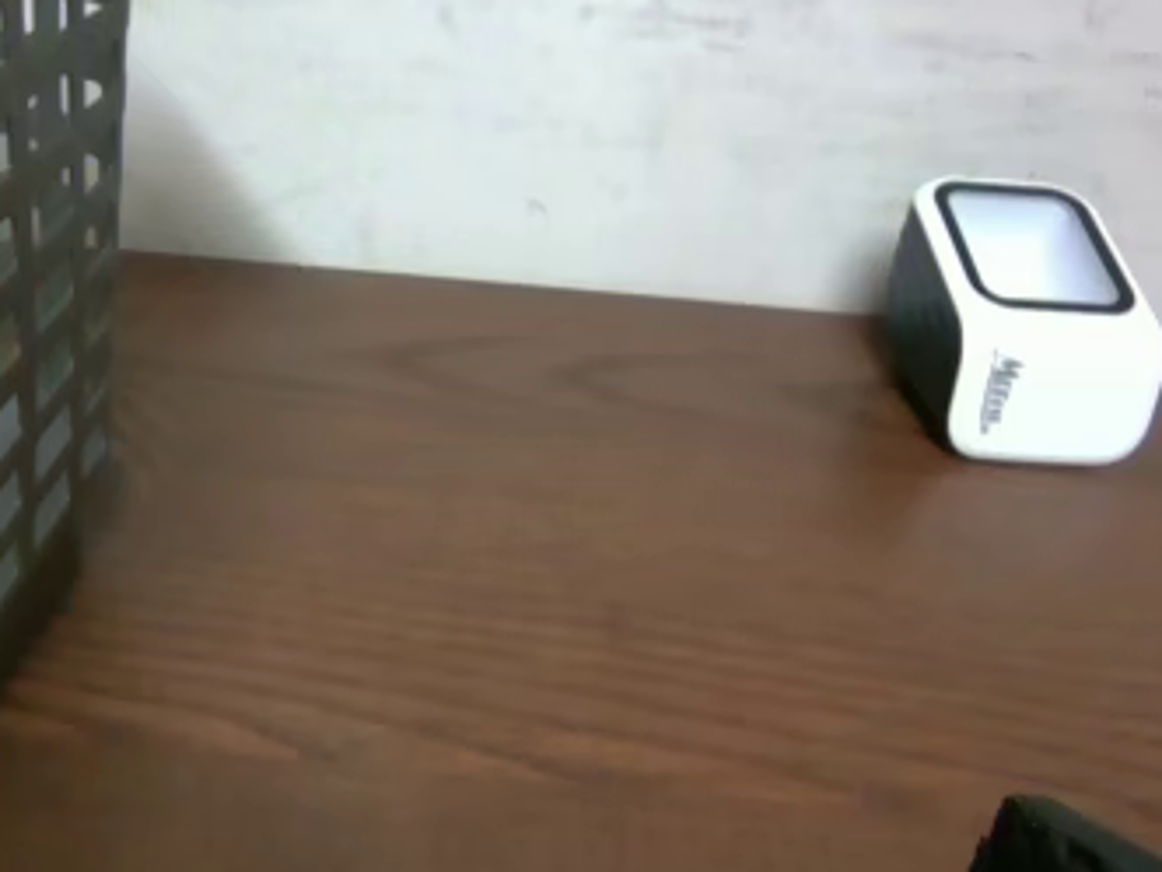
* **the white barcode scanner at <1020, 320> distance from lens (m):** 0.463
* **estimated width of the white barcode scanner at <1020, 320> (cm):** 11.4
